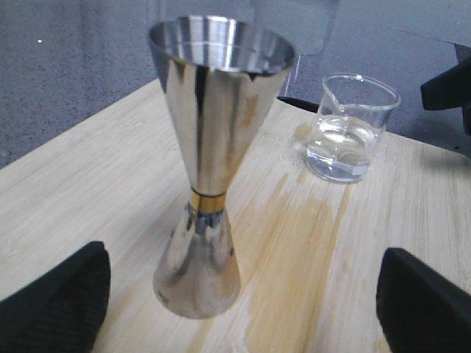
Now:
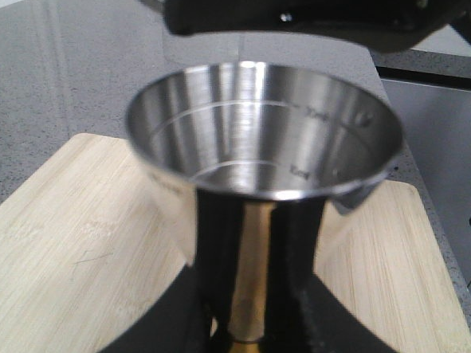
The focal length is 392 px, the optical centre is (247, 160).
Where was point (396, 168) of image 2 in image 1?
[457, 147]
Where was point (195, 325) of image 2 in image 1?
on the gripper
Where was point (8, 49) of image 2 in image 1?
[126, 2]
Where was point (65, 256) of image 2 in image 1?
[160, 143]
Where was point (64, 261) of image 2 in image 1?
[159, 146]
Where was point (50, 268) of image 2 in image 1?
[148, 148]
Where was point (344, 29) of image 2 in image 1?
moved
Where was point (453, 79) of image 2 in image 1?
out of view
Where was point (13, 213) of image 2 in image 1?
[125, 109]
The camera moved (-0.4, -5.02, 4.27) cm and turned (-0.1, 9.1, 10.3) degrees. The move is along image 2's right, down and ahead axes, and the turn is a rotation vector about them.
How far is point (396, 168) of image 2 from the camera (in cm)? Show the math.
Match in image 1: (457, 147)
Lens distortion: small
With the camera's turn undone = (457, 147) rotated by (0.1, -9.1, -10.3) degrees = (378, 118)
Disparity in y = 118 - 168 = -50 px
Pixels from centre = 118 - 160 = -42 px
Depth = (focal length · move down - pixels from centre · move ahead) / disparity = (392 · (-5.02) - (-42) · 4.27) / (-50) = (-1967.84 - (-179.34)) / (-50) = -1788.5 / (-50) = 35.8 cm
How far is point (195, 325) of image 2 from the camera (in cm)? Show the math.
Match in image 1: it moves with the camera, so can't triangulate
Depth ≈ 7.1 cm
